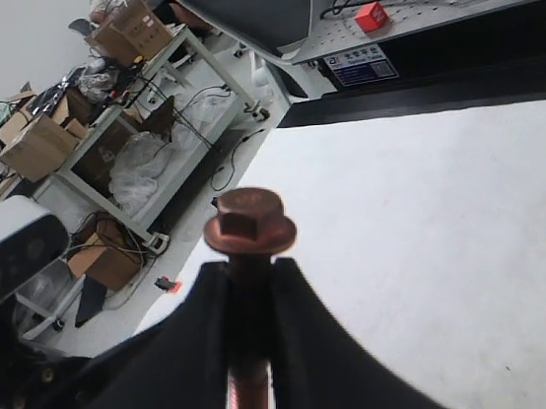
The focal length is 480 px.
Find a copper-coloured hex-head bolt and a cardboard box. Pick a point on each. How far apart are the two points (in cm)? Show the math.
Copper-coloured hex-head bolt: pixel (251, 226), depth ≈ 9.9 cm
Cardboard box: pixel (40, 148), depth ≈ 201.4 cm
Difference across the image ≈ 84.5 cm
Depth difference = 201.4 - 9.9 = 191.5 cm
Total distance = √(difference across the image² + depth difference²) = √(84.5² + 191.5²) = 209.3 cm
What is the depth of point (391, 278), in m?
0.49
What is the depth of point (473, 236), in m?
0.46
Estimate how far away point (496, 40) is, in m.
0.61
